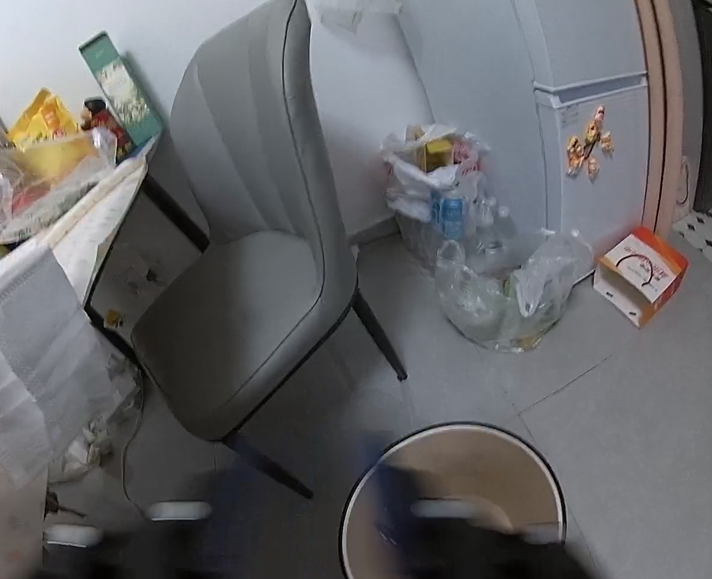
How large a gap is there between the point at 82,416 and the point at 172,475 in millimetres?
926

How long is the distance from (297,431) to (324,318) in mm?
464

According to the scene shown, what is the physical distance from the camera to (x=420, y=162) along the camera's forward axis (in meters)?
0.991

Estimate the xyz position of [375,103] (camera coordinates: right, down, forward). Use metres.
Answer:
(0.075, -0.571, 1.029)

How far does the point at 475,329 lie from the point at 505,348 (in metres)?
0.100

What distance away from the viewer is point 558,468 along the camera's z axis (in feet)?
2.075

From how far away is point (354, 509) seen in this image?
346mm

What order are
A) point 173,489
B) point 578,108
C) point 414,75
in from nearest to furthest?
point 578,108 < point 173,489 < point 414,75

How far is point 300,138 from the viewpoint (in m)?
0.440

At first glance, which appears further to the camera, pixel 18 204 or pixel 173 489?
pixel 173 489

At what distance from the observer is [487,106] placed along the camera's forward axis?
79.3 cm

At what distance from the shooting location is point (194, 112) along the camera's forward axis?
0.668 meters

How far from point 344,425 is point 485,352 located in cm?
40.6

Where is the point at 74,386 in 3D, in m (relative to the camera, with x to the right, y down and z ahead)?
(-0.157, 0.049, 0.157)

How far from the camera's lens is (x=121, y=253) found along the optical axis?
1.013 m

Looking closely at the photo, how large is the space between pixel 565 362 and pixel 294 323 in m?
0.678

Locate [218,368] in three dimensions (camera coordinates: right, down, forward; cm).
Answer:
(-21.5, 12.2, 53.9)

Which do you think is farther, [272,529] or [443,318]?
[443,318]

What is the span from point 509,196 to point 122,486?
4.771 feet

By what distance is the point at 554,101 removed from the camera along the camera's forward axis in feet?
1.900

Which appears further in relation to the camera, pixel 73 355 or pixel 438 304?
pixel 438 304

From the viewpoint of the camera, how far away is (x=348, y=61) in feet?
3.062

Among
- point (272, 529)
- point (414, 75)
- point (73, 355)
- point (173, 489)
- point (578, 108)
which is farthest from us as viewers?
point (414, 75)
